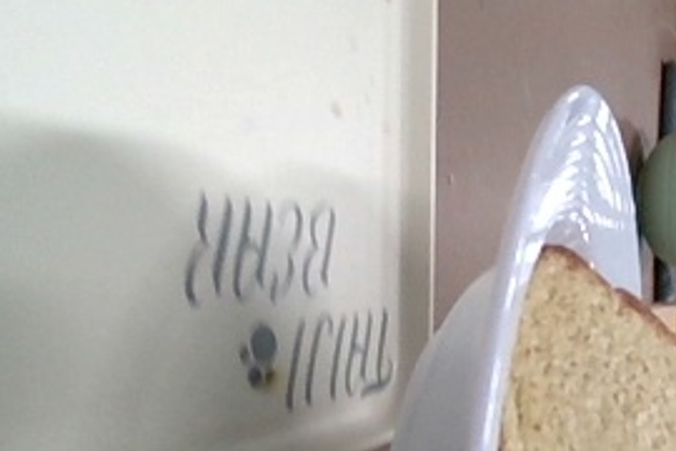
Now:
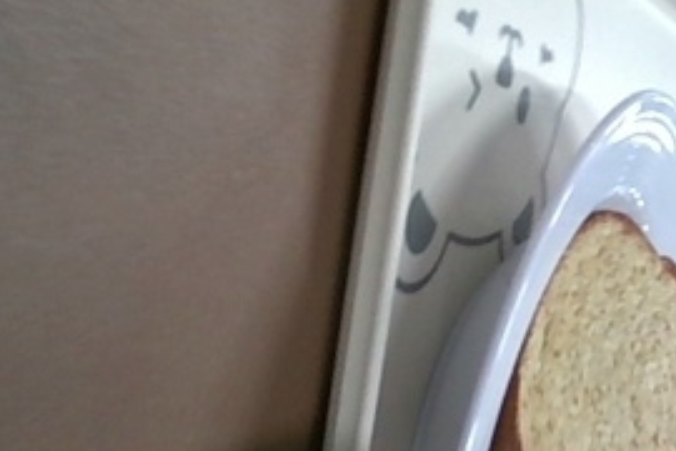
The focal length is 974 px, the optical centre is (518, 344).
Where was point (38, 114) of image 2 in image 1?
out of view
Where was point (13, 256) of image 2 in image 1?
out of view
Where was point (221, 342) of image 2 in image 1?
out of view
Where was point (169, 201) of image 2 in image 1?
out of view
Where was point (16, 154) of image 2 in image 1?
out of view
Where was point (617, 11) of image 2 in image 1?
out of view
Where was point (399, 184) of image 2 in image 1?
out of view
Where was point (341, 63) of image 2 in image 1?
out of view
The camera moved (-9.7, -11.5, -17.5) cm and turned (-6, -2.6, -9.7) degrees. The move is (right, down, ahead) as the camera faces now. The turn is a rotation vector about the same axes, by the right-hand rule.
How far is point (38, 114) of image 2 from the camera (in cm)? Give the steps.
Same point in image 1: out of view, so can't triangulate
Estimated depth ≈ 13.3 cm
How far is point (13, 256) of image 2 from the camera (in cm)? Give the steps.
Same point in image 1: out of view, so can't triangulate
Estimated depth ≈ 13.5 cm
